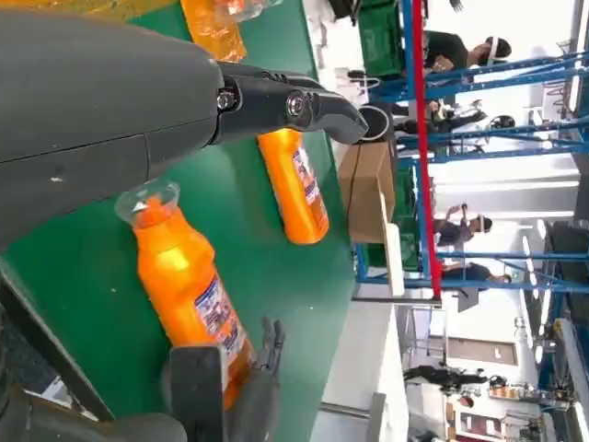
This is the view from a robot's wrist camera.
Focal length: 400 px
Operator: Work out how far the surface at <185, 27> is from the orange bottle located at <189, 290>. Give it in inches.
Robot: Roughly 12.3 in in a straight line.
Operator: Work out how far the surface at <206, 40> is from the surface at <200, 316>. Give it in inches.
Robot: Roughly 13.2 in in a straight line.
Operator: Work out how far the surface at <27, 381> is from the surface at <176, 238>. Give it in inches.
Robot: Roughly 34.3 in in a straight line.
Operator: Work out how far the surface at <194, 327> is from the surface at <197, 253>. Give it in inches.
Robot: Roughly 3.0 in in a straight line.
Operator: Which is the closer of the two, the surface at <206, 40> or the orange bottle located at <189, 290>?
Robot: The orange bottle located at <189, 290> is closest.
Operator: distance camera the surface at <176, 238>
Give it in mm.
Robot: Its depth is about 373 mm.
